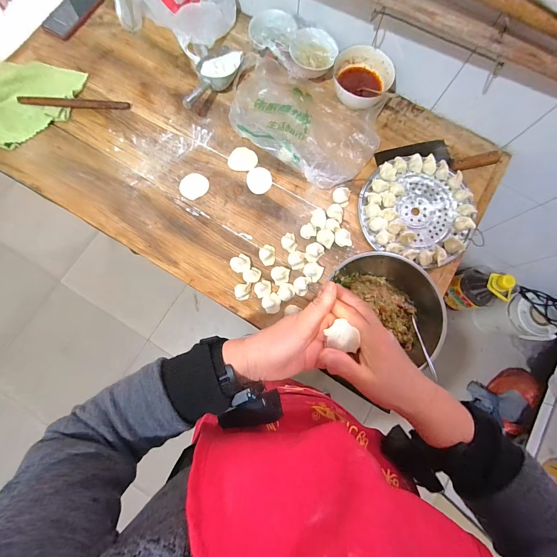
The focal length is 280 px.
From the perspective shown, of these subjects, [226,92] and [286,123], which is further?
[226,92]

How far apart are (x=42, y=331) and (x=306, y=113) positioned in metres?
1.552

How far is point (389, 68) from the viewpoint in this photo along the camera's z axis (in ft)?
2.162

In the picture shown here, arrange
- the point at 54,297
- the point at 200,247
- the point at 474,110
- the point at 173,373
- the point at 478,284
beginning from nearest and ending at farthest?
the point at 173,373 < the point at 200,247 < the point at 474,110 < the point at 478,284 < the point at 54,297

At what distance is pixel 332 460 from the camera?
23.1 cm

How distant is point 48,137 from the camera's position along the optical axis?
2.274ft

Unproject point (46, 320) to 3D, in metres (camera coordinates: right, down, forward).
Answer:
(-1.131, 0.205, 1.350)

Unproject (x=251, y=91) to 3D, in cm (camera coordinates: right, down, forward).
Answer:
(-6.6, -46.8, 69.4)

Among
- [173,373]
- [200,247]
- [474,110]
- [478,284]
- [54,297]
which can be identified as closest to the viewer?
[173,373]

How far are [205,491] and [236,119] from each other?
0.700 meters

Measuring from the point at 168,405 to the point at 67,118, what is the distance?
2.600 feet

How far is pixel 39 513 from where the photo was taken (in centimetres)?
19.1

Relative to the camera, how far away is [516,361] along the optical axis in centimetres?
129.2

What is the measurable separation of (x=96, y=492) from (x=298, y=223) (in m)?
0.548

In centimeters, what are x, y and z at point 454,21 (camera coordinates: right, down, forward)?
(32.0, -46.8, 50.6)

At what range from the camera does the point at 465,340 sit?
4.305 ft

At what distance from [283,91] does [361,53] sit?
8.04 inches

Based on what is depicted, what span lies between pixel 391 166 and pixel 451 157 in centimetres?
16.9

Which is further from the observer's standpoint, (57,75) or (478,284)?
(478,284)

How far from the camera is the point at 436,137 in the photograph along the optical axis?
2.257ft

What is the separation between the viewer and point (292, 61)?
0.672m

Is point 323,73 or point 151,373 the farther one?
point 323,73

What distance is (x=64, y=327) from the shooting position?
55.93 inches
